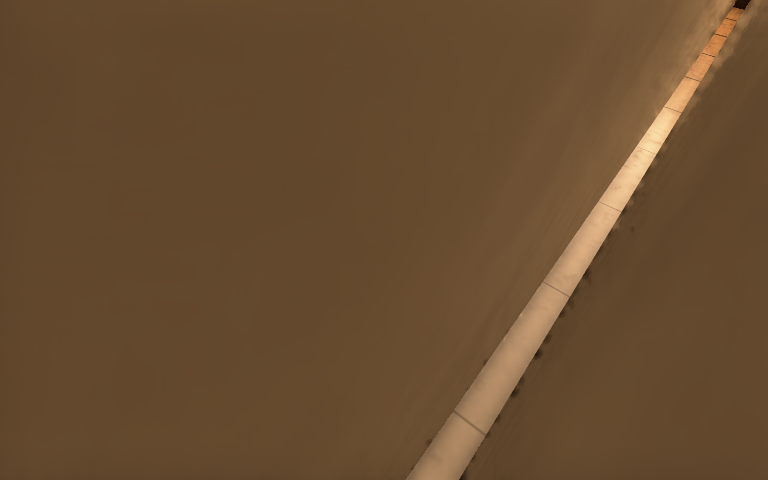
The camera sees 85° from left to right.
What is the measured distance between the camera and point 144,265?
0.305 ft

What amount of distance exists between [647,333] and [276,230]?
113 millimetres

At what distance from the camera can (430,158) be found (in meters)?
0.187

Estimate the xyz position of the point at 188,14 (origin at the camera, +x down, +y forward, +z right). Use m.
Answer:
(-0.040, 0.074, -0.034)

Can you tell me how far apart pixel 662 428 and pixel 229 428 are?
0.147 metres

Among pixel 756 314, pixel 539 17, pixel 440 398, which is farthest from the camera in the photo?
pixel 440 398

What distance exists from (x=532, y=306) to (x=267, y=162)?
1.424 meters

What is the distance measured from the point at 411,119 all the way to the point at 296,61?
0.213 feet

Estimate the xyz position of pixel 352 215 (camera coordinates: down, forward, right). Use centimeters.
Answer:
(-0.9, 15.7, -1.2)

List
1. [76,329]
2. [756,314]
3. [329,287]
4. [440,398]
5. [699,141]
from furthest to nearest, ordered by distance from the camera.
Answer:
[440,398]
[699,141]
[329,287]
[76,329]
[756,314]

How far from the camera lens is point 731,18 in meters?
3.926

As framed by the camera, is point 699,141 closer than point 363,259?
No

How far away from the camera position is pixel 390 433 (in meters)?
0.481

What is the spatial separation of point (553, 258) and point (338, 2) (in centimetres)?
132.0

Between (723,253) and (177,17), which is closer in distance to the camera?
(177,17)

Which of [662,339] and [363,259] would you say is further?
[363,259]

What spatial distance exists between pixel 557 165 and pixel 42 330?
48.2cm

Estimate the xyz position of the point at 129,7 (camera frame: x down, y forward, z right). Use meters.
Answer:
(-0.037, 0.066, -0.040)

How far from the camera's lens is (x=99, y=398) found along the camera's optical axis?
10.2cm

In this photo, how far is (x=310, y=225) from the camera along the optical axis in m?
0.138

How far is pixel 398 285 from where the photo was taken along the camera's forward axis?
0.786 ft

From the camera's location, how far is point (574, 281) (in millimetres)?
1500

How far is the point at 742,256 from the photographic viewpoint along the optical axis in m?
0.086
